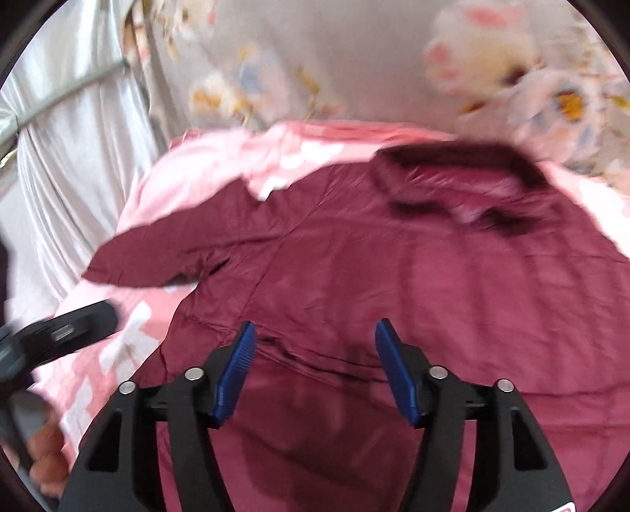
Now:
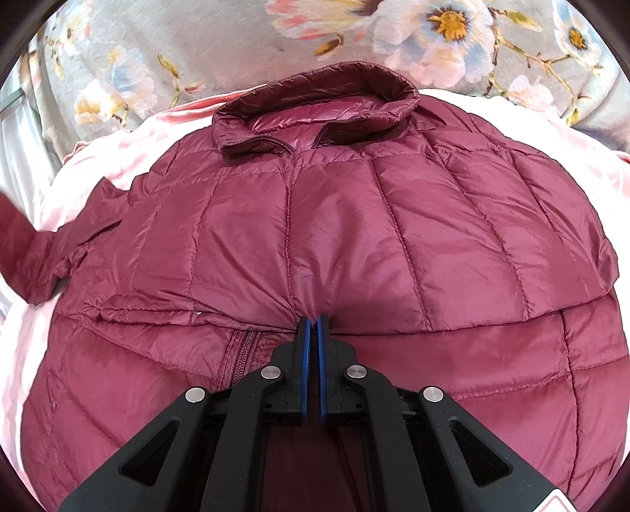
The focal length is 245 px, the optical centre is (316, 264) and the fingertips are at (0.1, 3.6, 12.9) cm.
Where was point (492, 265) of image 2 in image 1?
[588, 351]
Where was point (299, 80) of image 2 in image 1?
[461, 145]
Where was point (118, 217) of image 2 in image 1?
[266, 232]
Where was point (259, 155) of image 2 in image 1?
[426, 214]
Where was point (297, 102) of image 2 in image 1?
[451, 163]
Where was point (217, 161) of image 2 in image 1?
[383, 204]
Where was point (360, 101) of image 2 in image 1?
[506, 179]
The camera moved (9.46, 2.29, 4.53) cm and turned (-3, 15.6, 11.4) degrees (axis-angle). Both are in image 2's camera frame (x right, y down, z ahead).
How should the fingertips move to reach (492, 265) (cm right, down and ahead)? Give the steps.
Match in image 1: (588, 351)
Lens distortion: too large to triangulate
Estimated depth ≈ 10.0 cm
Right of the camera ≈ 8.8 cm
Down from the camera ≈ 0.1 cm
From the fingertips = (right, down, depth) - fingertips = (8.8, 0.1, 10.0) - (0.1, 3.6, 12.9) = (8.7, -3.5, -2.9) cm
Between the fingers? no
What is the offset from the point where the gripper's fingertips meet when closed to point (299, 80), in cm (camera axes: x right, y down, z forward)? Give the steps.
Match in image 1: (461, 145)
Lens distortion: too large to triangulate
Estimated depth ≈ 21.7 cm
Right of the camera ≈ -2.0 cm
Down from the camera ≈ -20.6 cm
From the fingertips = (right, down, depth) - fingertips = (-2.0, -20.6, 21.7) - (0.1, 3.6, 12.9) = (-2.1, -24.2, 8.8) cm
Between the fingers? no
